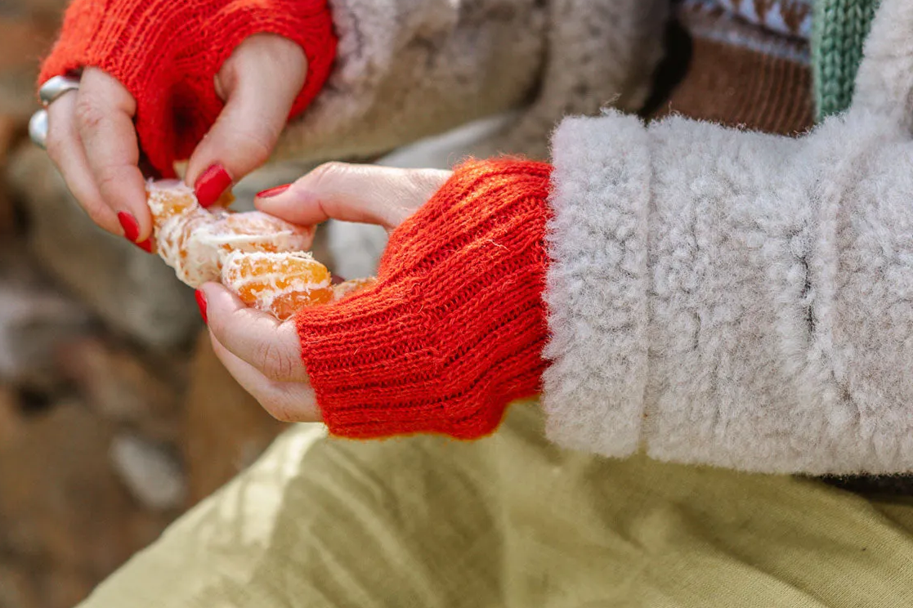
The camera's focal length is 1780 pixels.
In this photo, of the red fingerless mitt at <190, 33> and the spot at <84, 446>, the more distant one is the spot at <84, 446>.
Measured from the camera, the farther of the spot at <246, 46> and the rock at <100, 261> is the rock at <100, 261>.
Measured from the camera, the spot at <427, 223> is 486 millimeters away.
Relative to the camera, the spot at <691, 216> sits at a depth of 473 millimeters.
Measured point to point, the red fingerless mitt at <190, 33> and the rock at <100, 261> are 477 millimeters apart.
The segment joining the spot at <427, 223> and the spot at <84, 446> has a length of 595 millimeters.
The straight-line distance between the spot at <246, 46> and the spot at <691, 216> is 160 millimeters.
